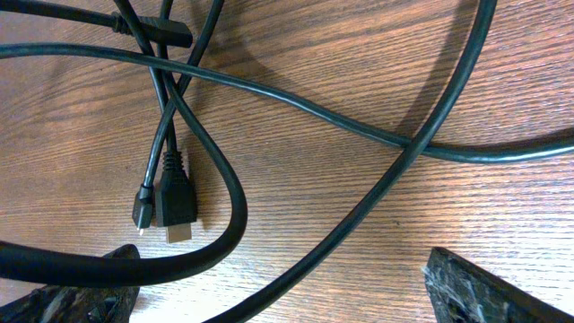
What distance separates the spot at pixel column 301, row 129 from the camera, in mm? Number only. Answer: 148
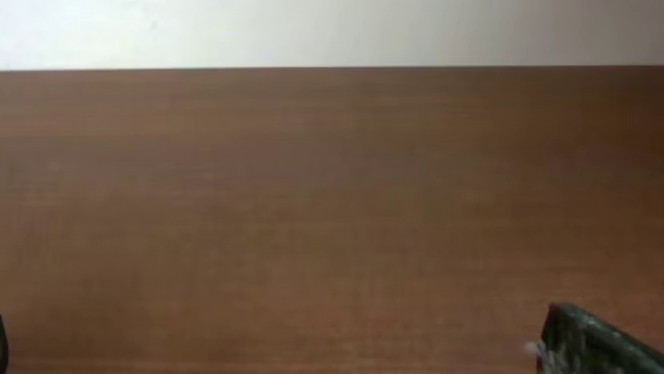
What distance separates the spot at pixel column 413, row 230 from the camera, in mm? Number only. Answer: 394
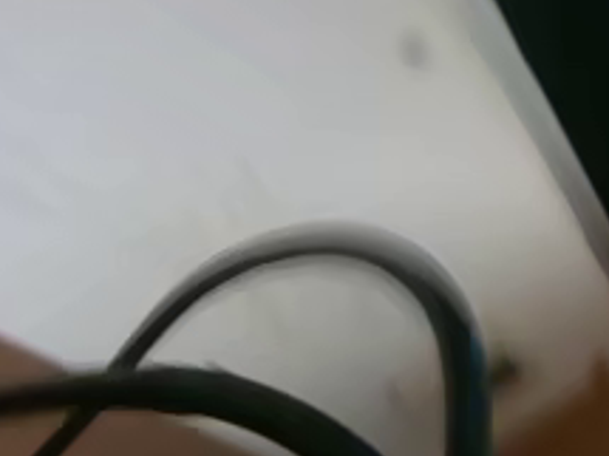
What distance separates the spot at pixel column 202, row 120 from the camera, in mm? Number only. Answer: 563
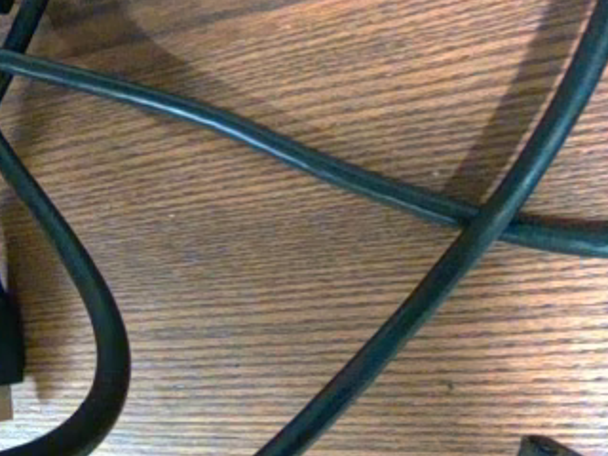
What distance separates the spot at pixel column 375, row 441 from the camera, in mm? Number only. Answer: 137
